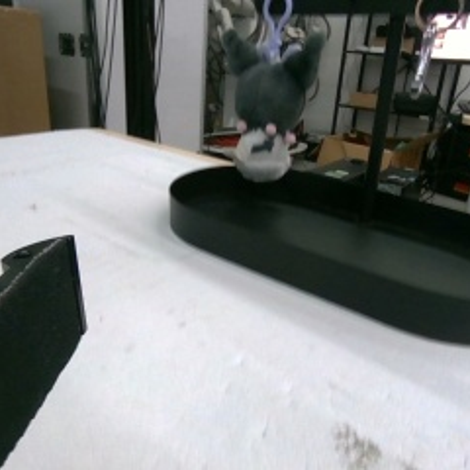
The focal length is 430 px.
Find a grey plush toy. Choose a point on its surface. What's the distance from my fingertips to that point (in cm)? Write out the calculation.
Where the fingertips would meet: pixel (272, 259), depth ≈ 11.2 cm
Grey plush toy: pixel (275, 81), depth ≈ 35.0 cm
Forward = object depth − fingertip depth = 35.0 − 11.2 = 23.8 cm
Right of the fingertips ≈ 2.1 cm
Down from the fingertips ≈ -13.3 cm
Straight-line distance = √(forward² + right² + down²) = √(23.8² + 2.1² + (-13.3)²) = 27.3 cm
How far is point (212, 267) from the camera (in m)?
0.29
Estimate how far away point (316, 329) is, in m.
0.24
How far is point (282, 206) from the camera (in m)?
0.41
